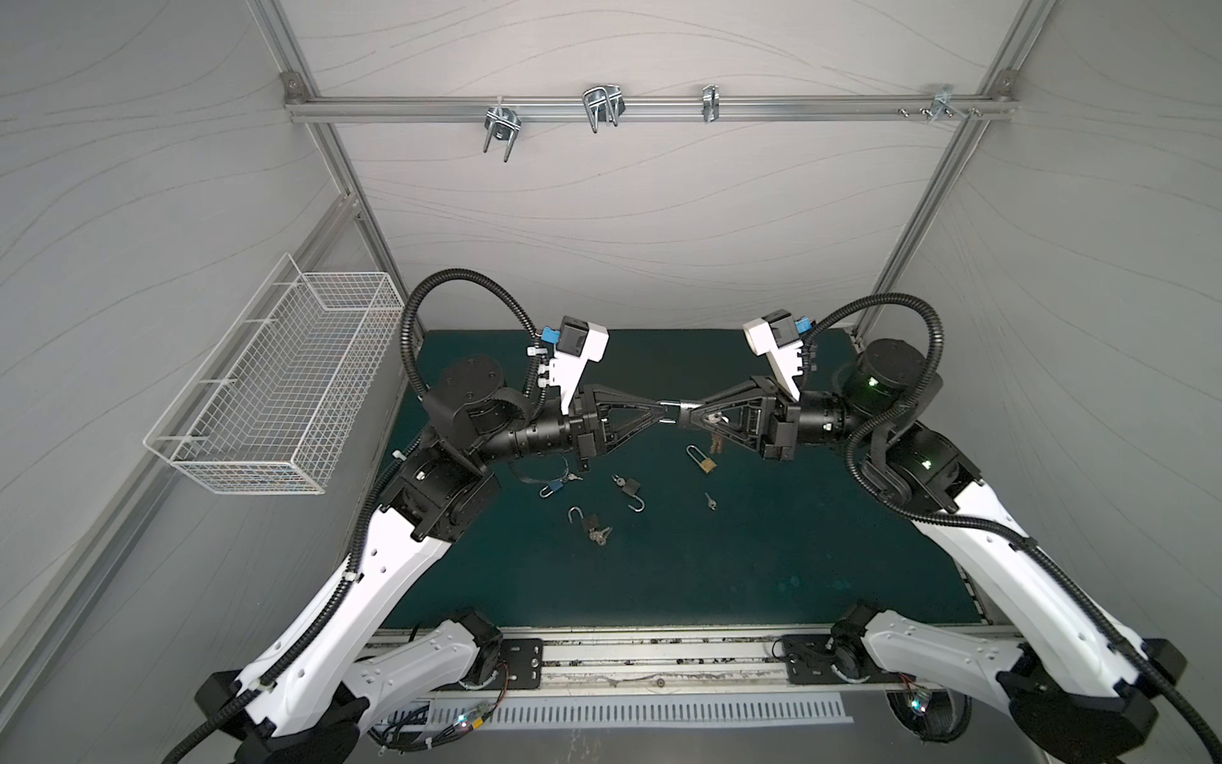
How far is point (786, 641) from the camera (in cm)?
77.5
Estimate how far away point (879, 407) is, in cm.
43.6
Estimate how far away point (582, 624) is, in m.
0.794
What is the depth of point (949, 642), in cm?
55.0
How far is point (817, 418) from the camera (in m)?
0.485
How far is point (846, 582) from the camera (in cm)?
83.7
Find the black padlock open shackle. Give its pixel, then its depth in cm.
(632, 486), 95.0 cm
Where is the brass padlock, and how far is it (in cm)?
(707, 465), 97.8 cm
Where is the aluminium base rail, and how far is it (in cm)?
(795, 650), 76.8 cm
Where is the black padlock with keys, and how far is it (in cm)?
(600, 534), 88.5 cm
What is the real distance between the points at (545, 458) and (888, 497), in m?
0.340
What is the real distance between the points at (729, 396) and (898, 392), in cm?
16.4
